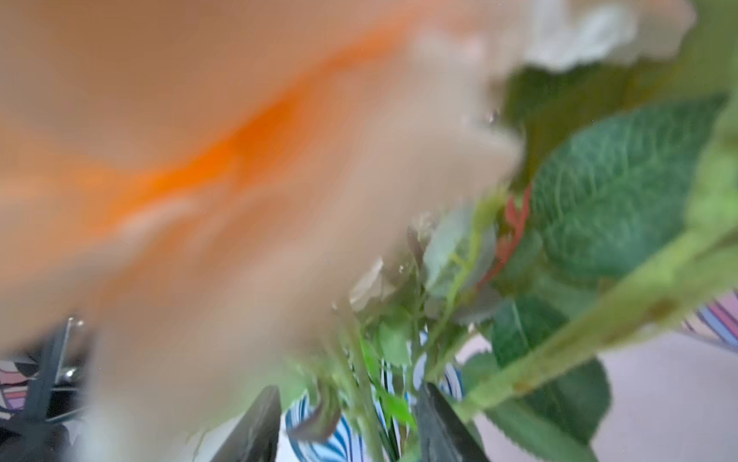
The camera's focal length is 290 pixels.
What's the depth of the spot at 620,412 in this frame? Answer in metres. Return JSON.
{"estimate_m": 0.344}

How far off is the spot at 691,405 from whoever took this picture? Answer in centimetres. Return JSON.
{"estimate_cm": 33.9}

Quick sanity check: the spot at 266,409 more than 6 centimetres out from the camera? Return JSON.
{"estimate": true}

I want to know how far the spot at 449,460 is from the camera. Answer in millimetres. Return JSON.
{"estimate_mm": 73}

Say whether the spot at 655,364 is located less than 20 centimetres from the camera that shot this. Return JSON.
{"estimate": false}

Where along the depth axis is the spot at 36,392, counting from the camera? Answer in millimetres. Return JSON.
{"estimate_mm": 120}

